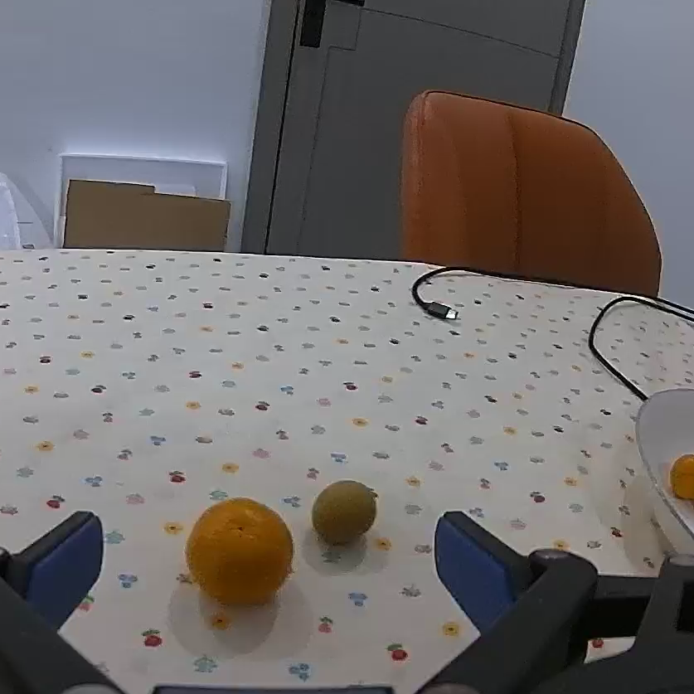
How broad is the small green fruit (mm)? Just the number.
27
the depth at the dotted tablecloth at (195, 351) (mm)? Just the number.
371
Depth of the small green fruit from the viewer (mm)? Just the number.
245
